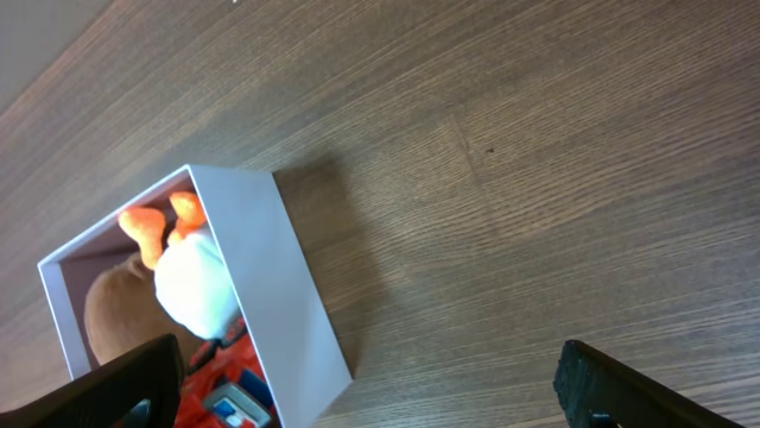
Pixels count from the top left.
the plush toy located at column 194, row 283 left/right of gripper:
Left.
end effector to the plush toy located at column 194, row 283 axial:
16.3 cm.
